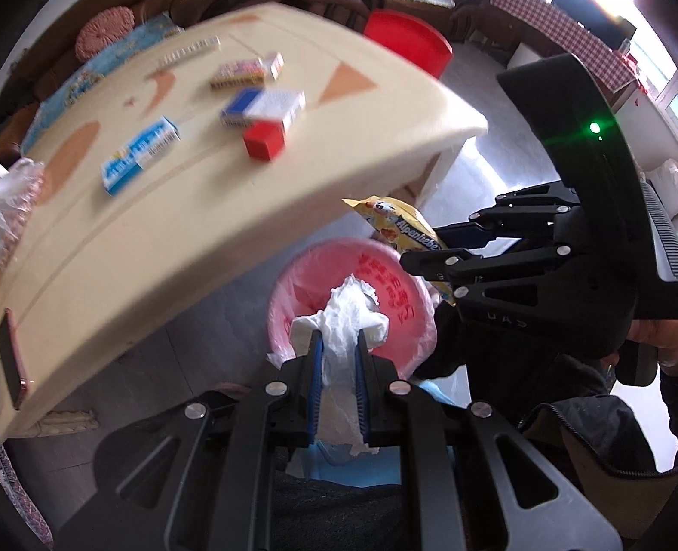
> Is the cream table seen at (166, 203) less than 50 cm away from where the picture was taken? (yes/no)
yes
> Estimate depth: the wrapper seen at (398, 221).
17.3 cm, roughly.
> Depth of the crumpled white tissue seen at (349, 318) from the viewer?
12.5 cm.
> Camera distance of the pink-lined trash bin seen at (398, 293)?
48.5 cm, roughly.
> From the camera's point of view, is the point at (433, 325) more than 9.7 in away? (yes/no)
yes
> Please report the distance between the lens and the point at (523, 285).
The depth is 9.1 cm.
